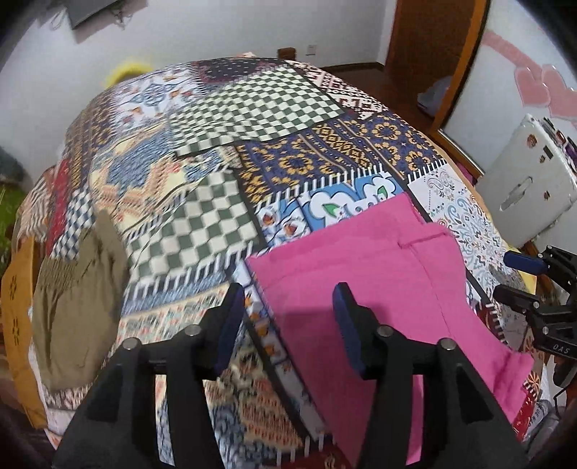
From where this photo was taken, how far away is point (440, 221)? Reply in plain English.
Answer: The depth of point (440, 221) is 8.6 inches.
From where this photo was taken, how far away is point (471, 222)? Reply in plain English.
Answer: The depth of point (471, 222) is 8.3 inches.
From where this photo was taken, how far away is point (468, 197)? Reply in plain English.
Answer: The depth of point (468, 197) is 9.0 inches.
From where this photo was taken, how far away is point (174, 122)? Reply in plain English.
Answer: The depth of point (174, 122) is 12.5 inches.
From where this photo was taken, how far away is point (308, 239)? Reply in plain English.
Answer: The depth of point (308, 239) is 7.3 inches.
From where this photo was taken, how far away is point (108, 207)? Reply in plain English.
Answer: The depth of point (108, 207) is 9.4 inches.
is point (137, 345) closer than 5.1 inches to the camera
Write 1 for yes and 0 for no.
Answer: 1
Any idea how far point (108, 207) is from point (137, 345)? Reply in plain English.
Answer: The actual distance between point (108, 207) and point (137, 345) is close to 11.1 inches.
